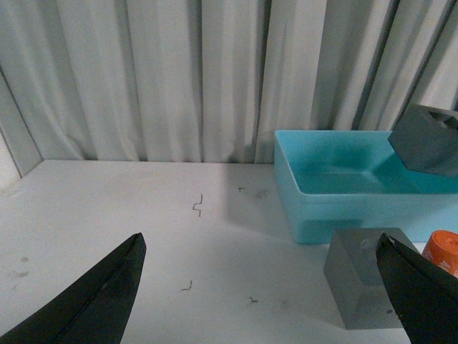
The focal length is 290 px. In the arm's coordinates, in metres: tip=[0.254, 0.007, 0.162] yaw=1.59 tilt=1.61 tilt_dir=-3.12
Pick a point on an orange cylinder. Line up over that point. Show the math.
Orange cylinder: pixel (444, 251)
Spot straight below the gripper: below the image
Gap right in the image ≈ 0.255 m
Gap up in the image ≈ 0.179 m
Image right, in the arm's axes = (cos(yaw), sin(yaw)) = (cos(1.59), sin(1.59)) = (-0.019, 1.000)
Image up, in the arm's axes = (-sin(yaw), cos(yaw)) = (-1.000, -0.019)
Move = gap right · image right + gap up · image up = 0.255 · (-0.019, 1.000) + 0.179 · (-1.000, -0.019) = (-0.184, 0.252) m
Target = tip + move = (0.254, 0.007) + (-0.184, 0.252) = (0.070, 0.259) m
Distance to move = √((-0.184)² + 0.252²) = 0.312 m
Lined up before moving (within 0.02 m)? 0.312 ≥ 0.02, so no
